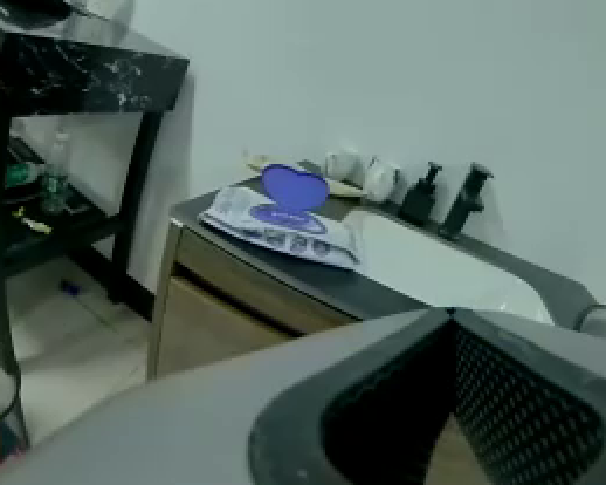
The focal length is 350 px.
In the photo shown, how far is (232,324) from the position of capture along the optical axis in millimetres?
514

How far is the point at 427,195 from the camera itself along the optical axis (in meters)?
0.754

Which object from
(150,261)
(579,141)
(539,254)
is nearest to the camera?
(579,141)

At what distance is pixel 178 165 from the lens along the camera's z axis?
1.033 metres

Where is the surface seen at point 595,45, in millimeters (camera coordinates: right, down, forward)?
(633, -422, 515)

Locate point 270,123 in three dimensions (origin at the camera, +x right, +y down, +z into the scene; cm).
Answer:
(-9.2, -29.1, 88.5)

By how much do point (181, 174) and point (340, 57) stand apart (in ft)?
1.833

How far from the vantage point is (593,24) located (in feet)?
1.635

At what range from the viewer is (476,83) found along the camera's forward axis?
66.1 cm

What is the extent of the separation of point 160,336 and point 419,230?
52.2 cm

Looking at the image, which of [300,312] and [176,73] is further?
[176,73]

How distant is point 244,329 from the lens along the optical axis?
0.509 meters

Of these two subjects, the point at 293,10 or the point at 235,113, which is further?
the point at 235,113

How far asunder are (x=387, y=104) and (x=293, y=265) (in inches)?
19.01

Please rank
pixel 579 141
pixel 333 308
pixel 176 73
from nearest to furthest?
1. pixel 333 308
2. pixel 579 141
3. pixel 176 73

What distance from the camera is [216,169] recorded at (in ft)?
3.247

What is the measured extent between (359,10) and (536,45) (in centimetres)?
43.4

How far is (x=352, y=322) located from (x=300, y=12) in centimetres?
72.0

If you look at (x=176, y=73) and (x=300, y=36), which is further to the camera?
(x=176, y=73)

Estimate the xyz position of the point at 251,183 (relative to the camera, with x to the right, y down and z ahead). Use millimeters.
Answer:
(-92, -99, 643)

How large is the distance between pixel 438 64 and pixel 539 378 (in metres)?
0.787

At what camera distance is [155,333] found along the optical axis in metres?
0.571

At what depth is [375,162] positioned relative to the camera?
2.500ft
